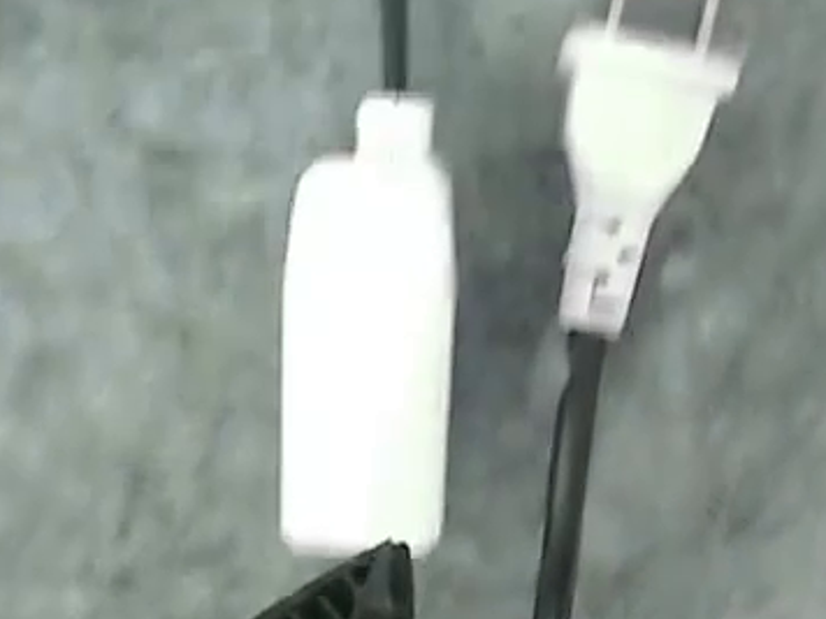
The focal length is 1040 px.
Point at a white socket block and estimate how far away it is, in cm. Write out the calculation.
Location: (367, 351)
Endpoints: (281, 322), (452, 326)
Size in the image = sqrt((452 - 281)^2 + (326 - 322)^2) = 171 px
Physical size ≈ 2.3 cm
Depth = focal length * physical size / size in the image = 1040 * 2.3 / 171 = 14.0 cm
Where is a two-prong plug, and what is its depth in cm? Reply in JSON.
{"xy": [641, 98], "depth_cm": 15.2}
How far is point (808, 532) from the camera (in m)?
0.181
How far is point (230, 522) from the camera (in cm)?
17.0
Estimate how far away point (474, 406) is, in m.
0.169
